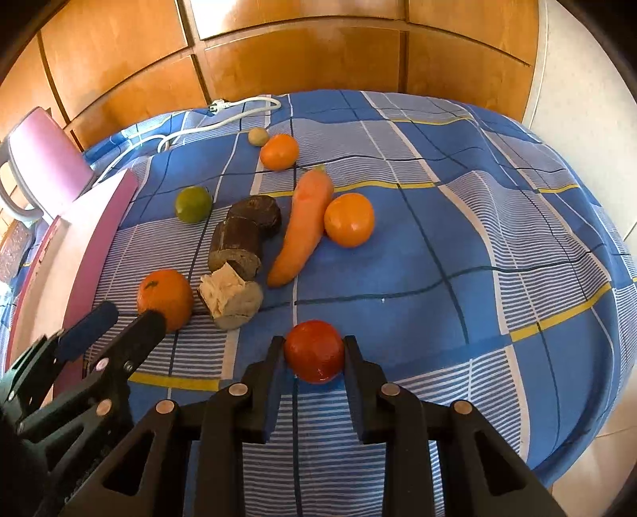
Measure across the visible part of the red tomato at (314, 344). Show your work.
Actual span ≈ 3.1 cm
Edge pixels: (314, 319), (314, 384)
Span in the image = 384 - 319 = 65 px
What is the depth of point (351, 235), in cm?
15.0
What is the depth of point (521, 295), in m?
0.128
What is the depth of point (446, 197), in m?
0.181
